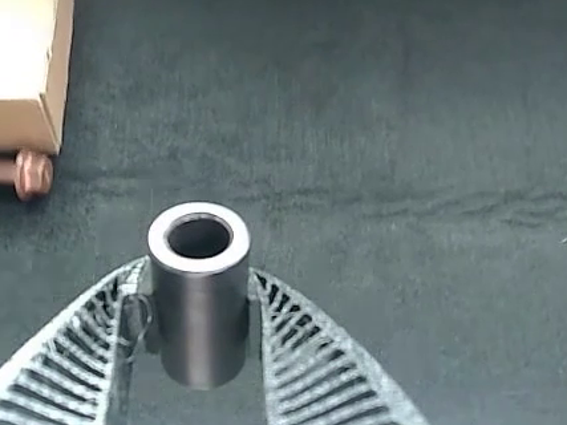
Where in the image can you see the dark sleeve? x=199, y=295
